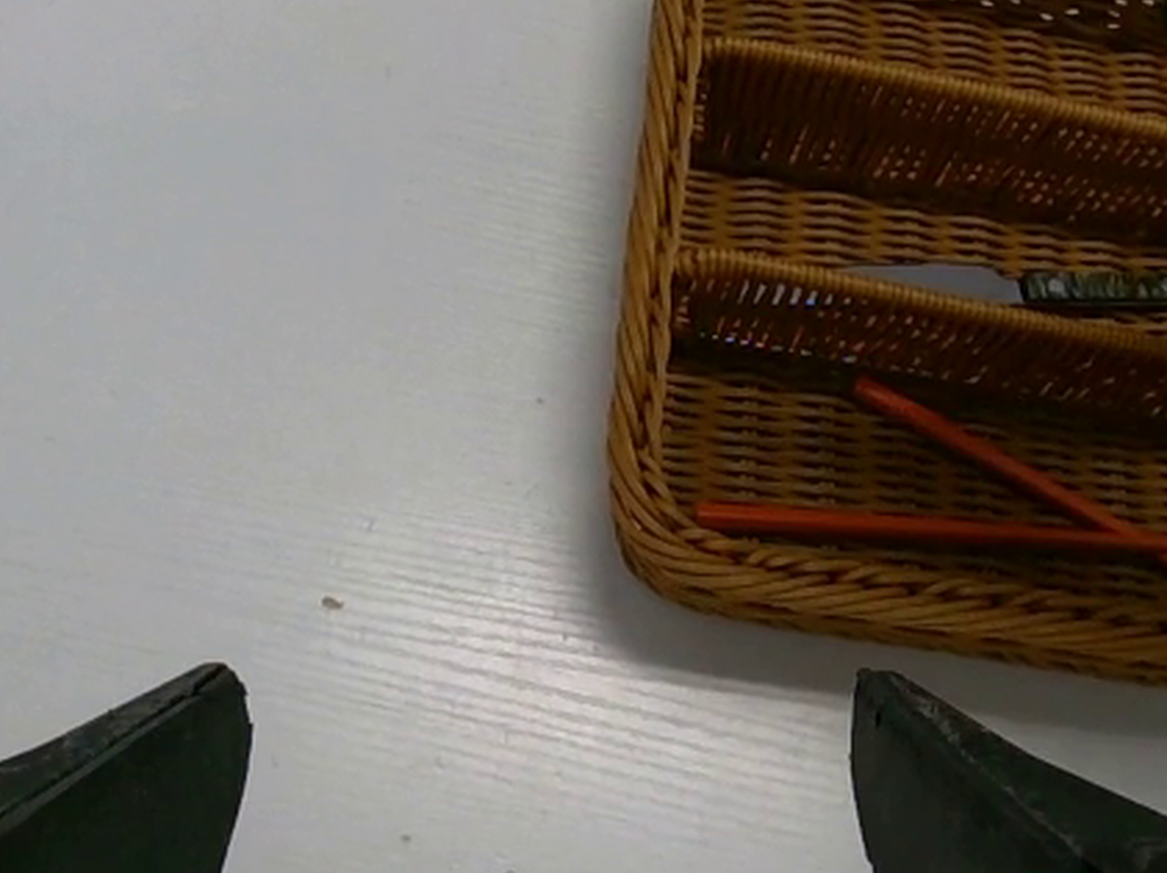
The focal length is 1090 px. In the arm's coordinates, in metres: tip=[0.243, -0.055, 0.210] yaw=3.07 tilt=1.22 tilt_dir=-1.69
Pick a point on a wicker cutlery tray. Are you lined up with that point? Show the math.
Wicker cutlery tray: at (896, 76)
Going straight down, the gripper lands at: (479, 832)
Gap right in the image ≈ 0.130 m
Gap up in the image ≈ 0.247 m
Image right, in the arm's axes = (cos(yaw), sin(yaw)) = (cos(3.07), sin(3.07)) = (-0.997, 0.072)
Image up, in the arm's axes = (-sin(yaw), cos(yaw)) = (-0.072, -0.997)
Move = gap right × image right + gap up × image up = 0.130 × (-0.997, 0.072) + 0.247 × (-0.072, -0.997) = (-0.147, -0.237) m
New position = tip + move = (0.243, -0.055) + (-0.147, -0.237) = (0.096, -0.292) m
Distance to move = √((-0.147)² + (-0.237)²) = 0.279 m
Lined up (within 0.02 m)? 0.279 ≥ 0.02, so no
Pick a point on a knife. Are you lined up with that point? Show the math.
Knife: at (1051, 289)
Going straight down, the gripper lands at: (479, 832)
Gap right in the image ≈ 0.203 m
Gap up in the image ≈ 0.198 m
Image right, in the arm's axes = (cos(yaw), sin(yaw)) = (cos(3.07), sin(3.07)) = (-0.997, 0.072)
Image up, in the arm's axes = (-sin(yaw), cos(yaw)) = (-0.072, -0.997)
Move = gap right × image right + gap up × image up = 0.203 × (-0.997, 0.072) + 0.198 × (-0.072, -0.997) = (-0.217, -0.183) m
New position = tip + move = (0.243, -0.055) + (-0.217, -0.183) = (0.026, -0.238) m
Distance to move = √((-0.217)² + (-0.183)²) = 0.284 m
Lined up (within 0.02 m)? 0.284 ≥ 0.02, so no
